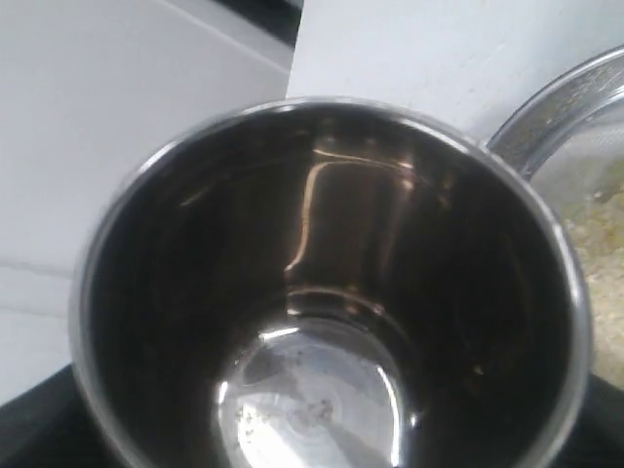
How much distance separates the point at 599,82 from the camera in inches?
10.46

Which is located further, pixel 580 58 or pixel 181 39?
pixel 181 39

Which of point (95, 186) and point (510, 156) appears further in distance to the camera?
point (95, 186)

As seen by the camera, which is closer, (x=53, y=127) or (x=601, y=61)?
(x=601, y=61)

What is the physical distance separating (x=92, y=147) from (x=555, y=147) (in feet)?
2.622

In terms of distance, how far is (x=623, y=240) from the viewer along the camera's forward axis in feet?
0.896

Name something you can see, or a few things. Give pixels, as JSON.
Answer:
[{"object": "small steel cup", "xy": [332, 293]}]

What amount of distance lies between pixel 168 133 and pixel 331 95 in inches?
19.95

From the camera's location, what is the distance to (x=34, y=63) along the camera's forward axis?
821mm

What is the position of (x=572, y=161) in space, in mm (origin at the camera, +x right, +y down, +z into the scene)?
(162, -32, 299)

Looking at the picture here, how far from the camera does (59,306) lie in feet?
2.809

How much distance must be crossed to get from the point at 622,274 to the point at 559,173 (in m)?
0.071

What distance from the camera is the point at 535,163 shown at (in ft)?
1.008

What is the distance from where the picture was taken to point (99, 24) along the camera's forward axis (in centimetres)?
87.0

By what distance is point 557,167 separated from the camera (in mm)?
306

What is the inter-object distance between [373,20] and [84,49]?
1.924ft

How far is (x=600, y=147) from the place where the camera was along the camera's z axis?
0.944 ft

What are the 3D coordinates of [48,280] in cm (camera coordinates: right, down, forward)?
(-45.8, 11.8, 84.6)
